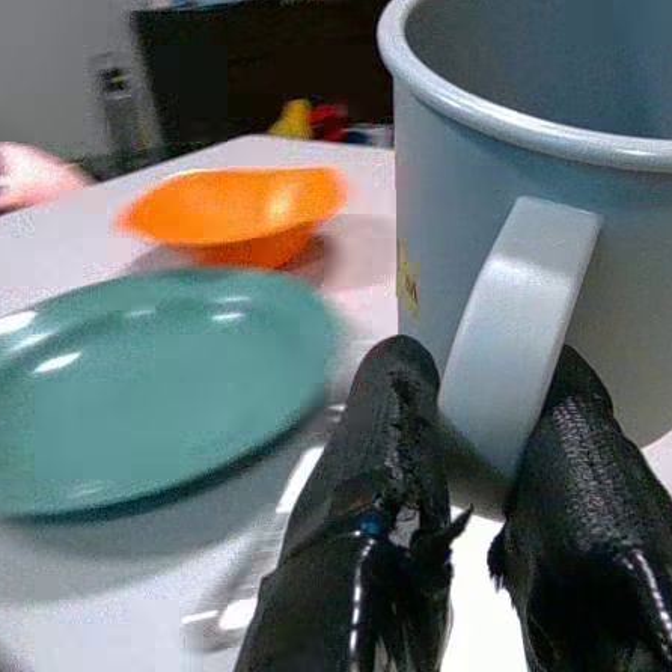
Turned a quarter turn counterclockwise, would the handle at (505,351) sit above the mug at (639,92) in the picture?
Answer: no
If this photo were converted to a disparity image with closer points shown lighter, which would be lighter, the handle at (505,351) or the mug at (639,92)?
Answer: the handle
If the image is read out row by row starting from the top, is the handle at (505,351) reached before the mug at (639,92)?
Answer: no
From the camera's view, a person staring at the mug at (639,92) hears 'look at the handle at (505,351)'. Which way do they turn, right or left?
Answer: left
